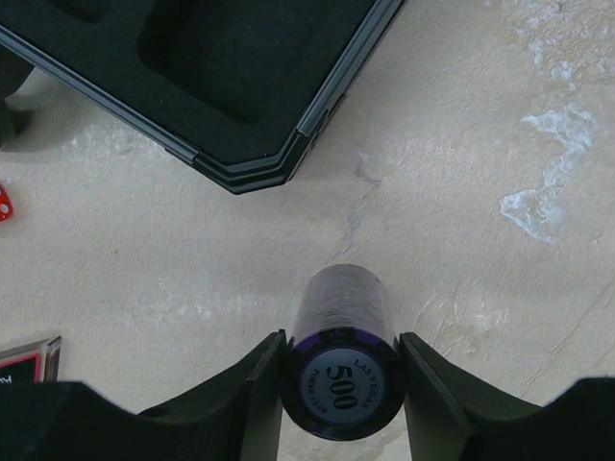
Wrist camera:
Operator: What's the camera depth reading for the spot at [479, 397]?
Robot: 7.4 centimetres
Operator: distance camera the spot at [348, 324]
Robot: 12.6 centimetres
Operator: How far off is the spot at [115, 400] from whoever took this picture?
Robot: 3.5 centimetres
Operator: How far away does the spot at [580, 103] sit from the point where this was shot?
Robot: 16.6 centimetres
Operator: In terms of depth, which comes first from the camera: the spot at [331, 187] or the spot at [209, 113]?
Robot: the spot at [209, 113]
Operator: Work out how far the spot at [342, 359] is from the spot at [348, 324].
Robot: 1.1 centimetres
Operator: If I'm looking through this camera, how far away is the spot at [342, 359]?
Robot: 12.1 centimetres
